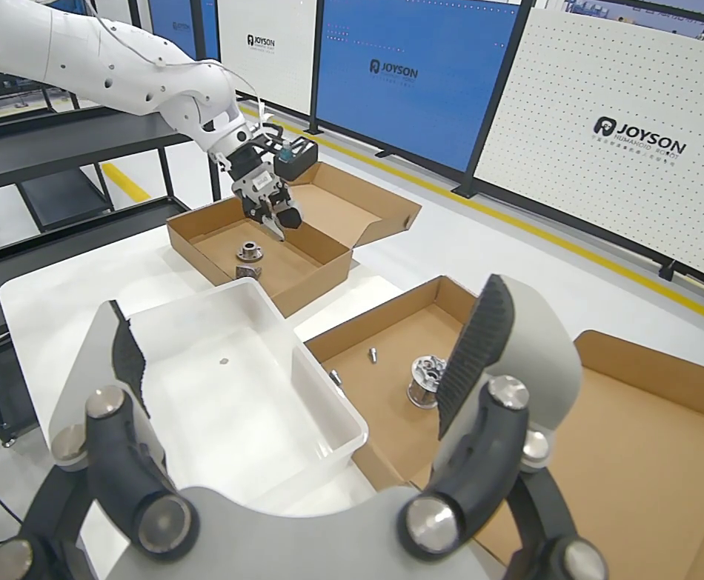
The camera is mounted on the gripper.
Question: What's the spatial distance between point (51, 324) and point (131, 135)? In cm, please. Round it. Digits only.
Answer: 47

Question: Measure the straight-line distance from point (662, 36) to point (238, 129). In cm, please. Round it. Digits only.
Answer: 186

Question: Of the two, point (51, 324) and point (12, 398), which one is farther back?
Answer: point (12, 398)

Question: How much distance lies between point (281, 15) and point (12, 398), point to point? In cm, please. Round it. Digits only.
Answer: 280

